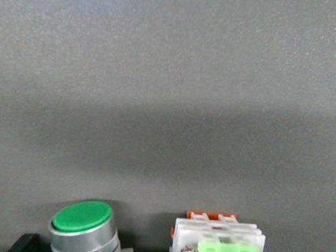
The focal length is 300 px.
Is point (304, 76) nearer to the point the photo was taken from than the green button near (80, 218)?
No
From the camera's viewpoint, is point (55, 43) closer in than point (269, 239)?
Yes
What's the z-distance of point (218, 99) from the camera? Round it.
Roughly 14cm
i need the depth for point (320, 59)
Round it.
Roughly 14cm
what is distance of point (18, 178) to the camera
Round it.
Roughly 13cm
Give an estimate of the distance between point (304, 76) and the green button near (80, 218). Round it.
Roughly 11cm
